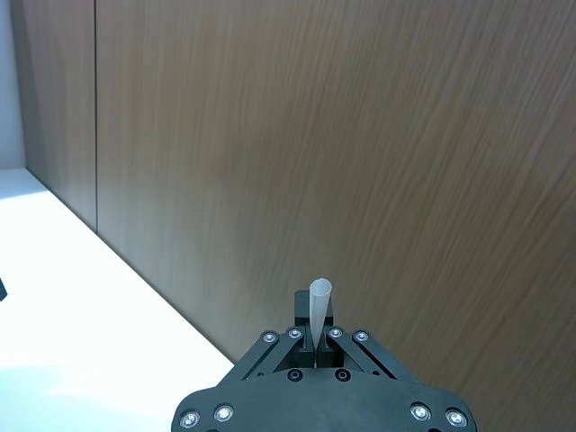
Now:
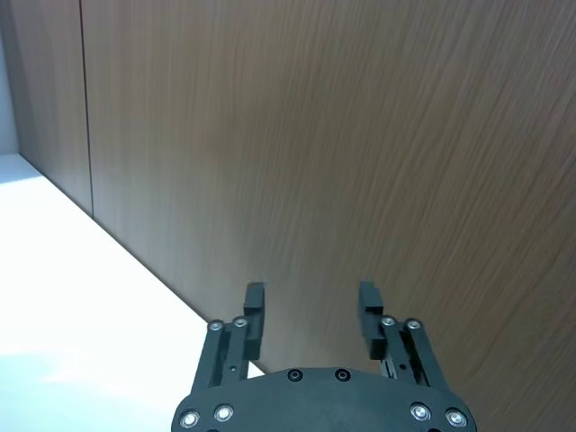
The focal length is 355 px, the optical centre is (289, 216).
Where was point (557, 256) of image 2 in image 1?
[530, 286]
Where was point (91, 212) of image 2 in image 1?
[94, 227]
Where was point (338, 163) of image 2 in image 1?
[335, 193]
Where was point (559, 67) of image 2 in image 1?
[529, 121]
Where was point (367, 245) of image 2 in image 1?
[360, 269]
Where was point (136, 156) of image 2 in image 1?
[142, 175]
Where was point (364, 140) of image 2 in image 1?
[359, 174]
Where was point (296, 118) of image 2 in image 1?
[297, 150]
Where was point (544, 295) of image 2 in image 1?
[519, 321]
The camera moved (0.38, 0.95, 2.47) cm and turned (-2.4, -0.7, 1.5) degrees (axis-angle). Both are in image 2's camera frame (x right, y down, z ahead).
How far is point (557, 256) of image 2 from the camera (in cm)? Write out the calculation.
In image 1: (530, 286)
Lens distortion: small
With the camera's turn undone = (530, 286) rotated by (2.4, 0.7, -1.5) degrees = (536, 265)
Disparity in x = 536 - 557 = -21 px
Pixels from centre = 536 - 289 = 247 px
Depth = (focal length * move right - pixels from centre * move ahead) / disparity = (355 * 0.38 - 247 * 2.47) / (-21) = (134.9 - 610.09) / (-21) = -475.19 / (-21) = 22.6 cm
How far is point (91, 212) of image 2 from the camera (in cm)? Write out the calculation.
In image 1: (94, 227)
Lens distortion: small
With the camera's turn undone = (94, 227) rotated by (2.4, 0.7, -1.5) degrees = (100, 217)
Disparity in x = 100 - 91 = 9 px, too small to triangulate
Depth by eye ~ 67.4 cm
